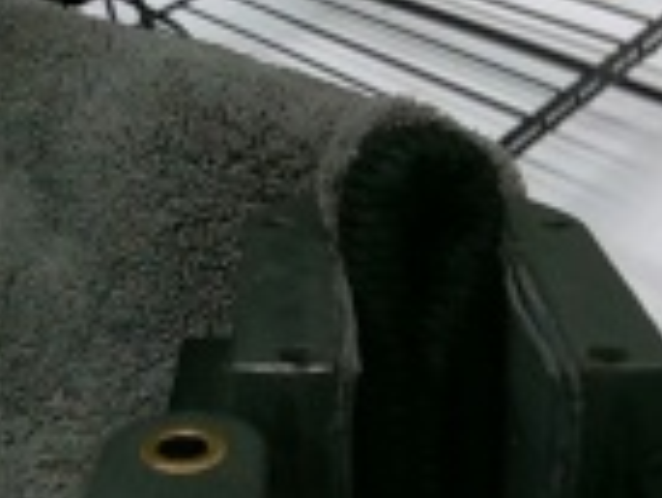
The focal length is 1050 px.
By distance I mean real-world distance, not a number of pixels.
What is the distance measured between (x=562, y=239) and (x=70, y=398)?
83mm

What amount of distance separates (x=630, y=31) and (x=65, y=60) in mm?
322

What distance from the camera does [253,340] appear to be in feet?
0.260

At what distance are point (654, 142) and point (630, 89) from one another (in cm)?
3.6

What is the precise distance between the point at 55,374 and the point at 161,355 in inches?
1.35

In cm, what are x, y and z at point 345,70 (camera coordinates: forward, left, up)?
(45.4, -0.6, 7.8)

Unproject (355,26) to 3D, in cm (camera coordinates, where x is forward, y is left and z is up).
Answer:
(48.3, -1.1, 10.3)

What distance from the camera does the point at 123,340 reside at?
0.140m

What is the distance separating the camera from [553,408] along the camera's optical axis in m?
0.079

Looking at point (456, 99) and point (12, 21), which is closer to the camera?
point (12, 21)

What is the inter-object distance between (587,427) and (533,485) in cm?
1.0

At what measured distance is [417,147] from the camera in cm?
9.4

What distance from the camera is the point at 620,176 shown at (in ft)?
1.199

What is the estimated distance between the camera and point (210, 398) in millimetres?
83

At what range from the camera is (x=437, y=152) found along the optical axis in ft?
0.311

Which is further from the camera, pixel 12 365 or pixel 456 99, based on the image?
pixel 456 99

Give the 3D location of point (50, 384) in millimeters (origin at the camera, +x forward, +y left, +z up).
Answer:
(158, 42, -20)

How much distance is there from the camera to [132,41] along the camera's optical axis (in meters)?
0.159

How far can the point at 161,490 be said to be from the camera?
0.214 feet
